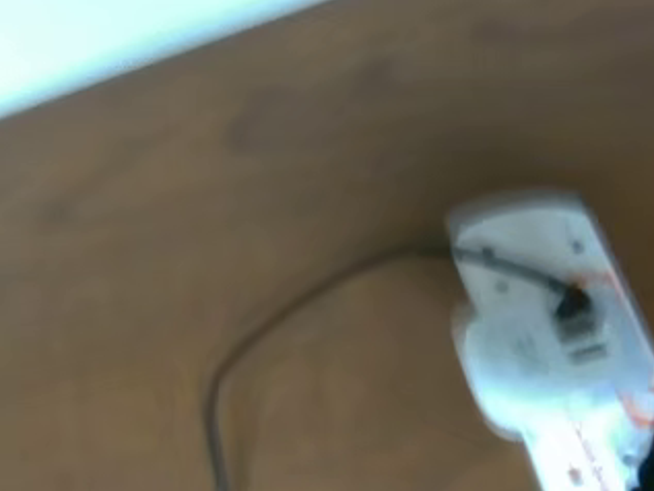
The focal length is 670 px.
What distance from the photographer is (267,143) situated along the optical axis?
0.42 m

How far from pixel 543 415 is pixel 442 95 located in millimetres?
211

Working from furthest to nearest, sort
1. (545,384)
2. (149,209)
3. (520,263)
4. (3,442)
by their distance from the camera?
1. (149,209)
2. (3,442)
3. (520,263)
4. (545,384)

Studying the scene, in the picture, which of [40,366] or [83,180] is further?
[83,180]

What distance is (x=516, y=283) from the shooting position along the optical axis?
0.32 m

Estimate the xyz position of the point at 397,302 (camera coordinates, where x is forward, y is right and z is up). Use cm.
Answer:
(35.7, 3.6, -3.0)

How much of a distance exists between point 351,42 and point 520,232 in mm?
187

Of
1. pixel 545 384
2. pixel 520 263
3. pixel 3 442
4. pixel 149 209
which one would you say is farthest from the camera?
pixel 149 209

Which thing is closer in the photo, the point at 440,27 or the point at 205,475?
the point at 205,475

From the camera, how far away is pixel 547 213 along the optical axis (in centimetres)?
33.1

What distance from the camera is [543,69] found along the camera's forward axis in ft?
1.31

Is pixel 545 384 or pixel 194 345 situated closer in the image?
pixel 545 384

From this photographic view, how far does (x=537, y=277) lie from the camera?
315 mm

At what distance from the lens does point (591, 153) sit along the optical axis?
37.0 centimetres

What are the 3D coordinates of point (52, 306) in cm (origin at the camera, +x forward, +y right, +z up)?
(40.3, -17.0, -3.8)

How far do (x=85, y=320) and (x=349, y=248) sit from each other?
6.47 inches

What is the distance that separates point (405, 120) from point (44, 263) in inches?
9.61

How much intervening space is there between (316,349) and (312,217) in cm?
8.0

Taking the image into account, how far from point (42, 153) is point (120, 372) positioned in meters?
0.18

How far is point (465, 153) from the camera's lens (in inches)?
15.24

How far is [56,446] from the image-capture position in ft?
1.19

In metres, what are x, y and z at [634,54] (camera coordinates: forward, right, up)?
(0.391, 0.172, 0.107)

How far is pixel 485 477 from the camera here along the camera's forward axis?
310mm
